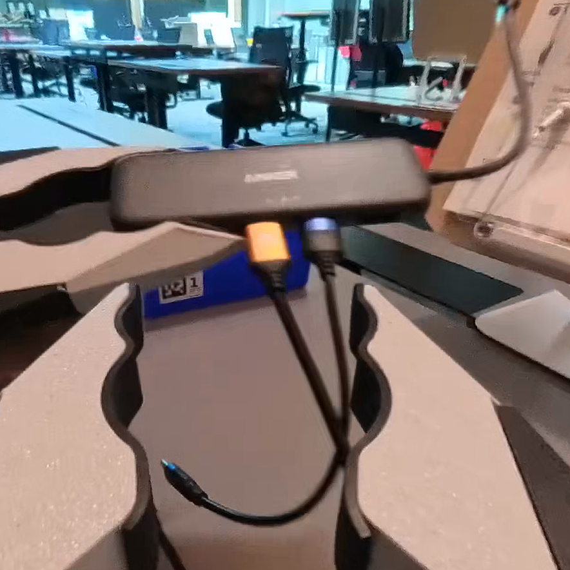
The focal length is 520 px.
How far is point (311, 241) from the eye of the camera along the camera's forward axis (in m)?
0.186

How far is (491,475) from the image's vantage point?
0.254 feet

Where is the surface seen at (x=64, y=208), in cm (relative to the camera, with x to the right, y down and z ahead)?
(-9.3, -3.1, 21.5)

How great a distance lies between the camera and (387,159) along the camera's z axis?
20.9cm

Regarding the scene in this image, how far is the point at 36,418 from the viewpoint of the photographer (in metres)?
0.082

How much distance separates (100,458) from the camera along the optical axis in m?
0.075

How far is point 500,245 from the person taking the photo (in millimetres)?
363

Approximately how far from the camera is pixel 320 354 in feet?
1.340

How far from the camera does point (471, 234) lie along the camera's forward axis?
39.2 centimetres

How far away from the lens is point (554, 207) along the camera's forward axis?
1.155ft
